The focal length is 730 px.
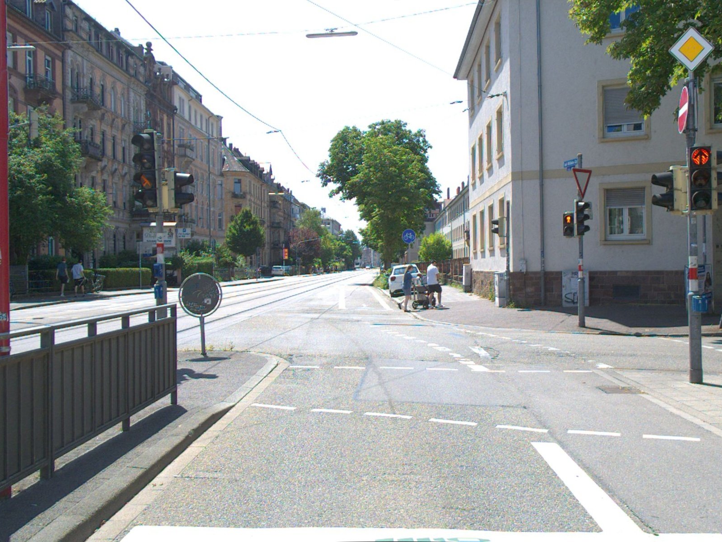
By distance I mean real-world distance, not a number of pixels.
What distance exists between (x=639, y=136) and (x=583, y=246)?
356 cm

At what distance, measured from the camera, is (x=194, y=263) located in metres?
59.4

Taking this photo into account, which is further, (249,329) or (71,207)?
(71,207)

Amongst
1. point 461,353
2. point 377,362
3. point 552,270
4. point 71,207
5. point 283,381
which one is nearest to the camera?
point 283,381

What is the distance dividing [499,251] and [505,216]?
2764 millimetres

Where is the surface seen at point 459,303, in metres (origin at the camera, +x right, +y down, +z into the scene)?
(3.68, 1.14, 26.99)

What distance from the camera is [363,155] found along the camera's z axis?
61.1 m

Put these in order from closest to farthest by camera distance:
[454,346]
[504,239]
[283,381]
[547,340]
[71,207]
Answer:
[283,381]
[454,346]
[547,340]
[504,239]
[71,207]

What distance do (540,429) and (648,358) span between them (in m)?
5.39

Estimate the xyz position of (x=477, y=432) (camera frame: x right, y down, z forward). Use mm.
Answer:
(1114, 1465, 6936)

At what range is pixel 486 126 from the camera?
93.6 feet

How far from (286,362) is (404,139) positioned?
53.4 meters

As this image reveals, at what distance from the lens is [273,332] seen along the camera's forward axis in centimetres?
1666

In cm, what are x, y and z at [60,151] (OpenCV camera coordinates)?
(-1566, -591, 3871)

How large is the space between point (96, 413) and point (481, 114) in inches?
1046

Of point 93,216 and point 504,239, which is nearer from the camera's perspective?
point 504,239

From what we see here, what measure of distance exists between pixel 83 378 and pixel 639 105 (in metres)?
14.0

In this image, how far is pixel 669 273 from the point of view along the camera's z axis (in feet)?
69.7

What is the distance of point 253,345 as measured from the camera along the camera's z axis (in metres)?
13.8

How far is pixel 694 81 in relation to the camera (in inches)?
376

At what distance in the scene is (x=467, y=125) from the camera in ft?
115

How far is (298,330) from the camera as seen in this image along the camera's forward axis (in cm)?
1738

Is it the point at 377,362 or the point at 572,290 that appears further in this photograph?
the point at 572,290
